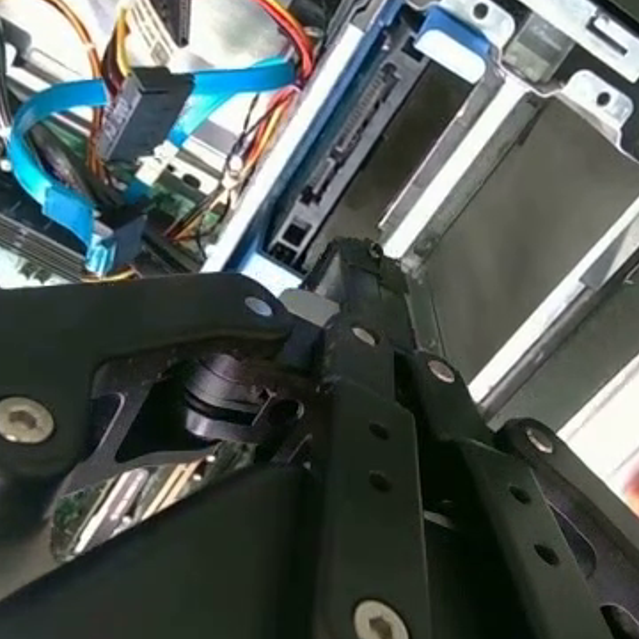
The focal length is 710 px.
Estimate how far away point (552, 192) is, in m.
0.25
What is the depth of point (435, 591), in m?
0.08
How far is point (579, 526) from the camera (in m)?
0.11
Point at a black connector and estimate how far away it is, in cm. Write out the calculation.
Pixel: (144, 110)
Edges: (115, 162), (168, 70)
Apparent size = sqrt((168 - 115)^2 + (162 - 70)^2) = 106 px
Real size ≈ 2.3 cm
Depth = focal length * real size / apparent size = 710 * 2.3 / 106 = 15.4 cm
